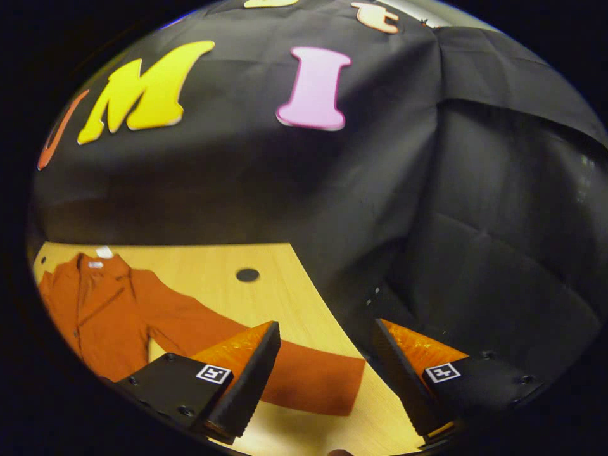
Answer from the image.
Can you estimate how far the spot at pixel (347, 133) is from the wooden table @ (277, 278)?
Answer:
about 43.3 cm
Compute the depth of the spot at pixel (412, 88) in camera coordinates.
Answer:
about 43.3 cm
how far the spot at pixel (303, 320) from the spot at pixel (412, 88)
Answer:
about 77.8 cm
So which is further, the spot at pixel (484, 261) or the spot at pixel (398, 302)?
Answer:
the spot at pixel (398, 302)
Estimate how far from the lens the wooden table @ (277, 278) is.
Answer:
about 43.1 cm
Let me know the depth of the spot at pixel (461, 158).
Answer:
about 44.4 cm
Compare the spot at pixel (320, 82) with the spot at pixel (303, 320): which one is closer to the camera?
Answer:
the spot at pixel (303, 320)
